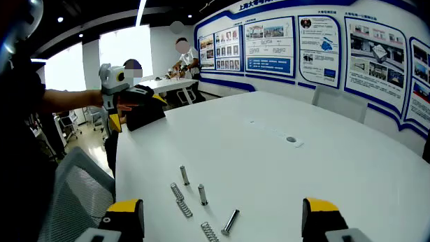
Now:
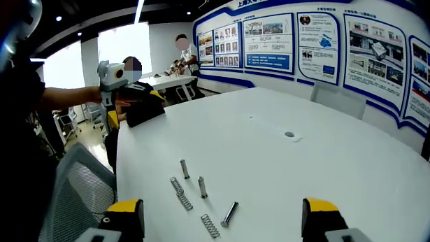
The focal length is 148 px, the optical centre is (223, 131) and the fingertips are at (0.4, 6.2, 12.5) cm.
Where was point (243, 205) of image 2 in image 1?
[243, 212]
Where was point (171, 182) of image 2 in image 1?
[171, 188]
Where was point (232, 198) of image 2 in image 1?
[233, 206]
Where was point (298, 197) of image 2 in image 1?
[299, 199]
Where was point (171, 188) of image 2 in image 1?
[171, 194]
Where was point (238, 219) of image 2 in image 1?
[239, 227]
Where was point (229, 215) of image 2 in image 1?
[230, 223]
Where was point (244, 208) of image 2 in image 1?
[245, 215]
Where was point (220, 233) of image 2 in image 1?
[220, 241]
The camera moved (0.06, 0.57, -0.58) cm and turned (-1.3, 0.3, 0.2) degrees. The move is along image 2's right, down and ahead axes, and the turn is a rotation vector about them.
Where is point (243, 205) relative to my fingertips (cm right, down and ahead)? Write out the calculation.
Match in image 1: (243, 212)
Lens distortion: too large to triangulate
Depth by eye ≈ 28.0 cm
Right of the camera ≈ 4.1 cm
Down from the camera ≈ 15.4 cm
From the fingertips = (right, down, depth) − fingertips = (4.1, 15.4, 28.0) − (0.4, 6.2, 12.5) = (3.7, 9.2, 15.5) cm
Is that point where the fingertips would close? no
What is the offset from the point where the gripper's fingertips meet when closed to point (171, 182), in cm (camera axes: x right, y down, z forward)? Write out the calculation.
Match in image 1: (171, 188)
Lens distortion: small
Corrected for the turn = (171, 188) rotated by (1.3, -0.3, -0.2) degrees = (171, 184)
Parallax in y = 184 − 182 = 2 px, too small to triangulate
Depth by eye ≈ 33.4 cm
Right of the camera ≈ -12.9 cm
Down from the camera ≈ 12.5 cm
From the fingertips = (right, down, depth) − fingertips = (-12.9, 12.5, 33.4) − (0.4, 6.2, 12.5) = (-13.3, 6.3, 20.9) cm
Is that point where the fingertips would close? no
